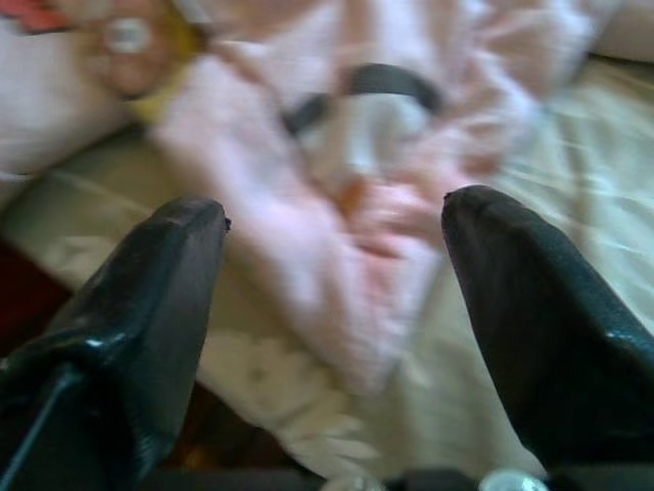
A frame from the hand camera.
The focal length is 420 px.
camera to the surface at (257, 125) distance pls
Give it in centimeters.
15 centimeters
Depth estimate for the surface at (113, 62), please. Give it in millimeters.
167 millimeters
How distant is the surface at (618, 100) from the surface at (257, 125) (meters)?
0.18 meters
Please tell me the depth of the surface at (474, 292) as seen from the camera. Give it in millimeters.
88 millimeters
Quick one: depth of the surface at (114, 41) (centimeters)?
17 centimeters
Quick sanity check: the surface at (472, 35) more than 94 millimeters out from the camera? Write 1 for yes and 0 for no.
1
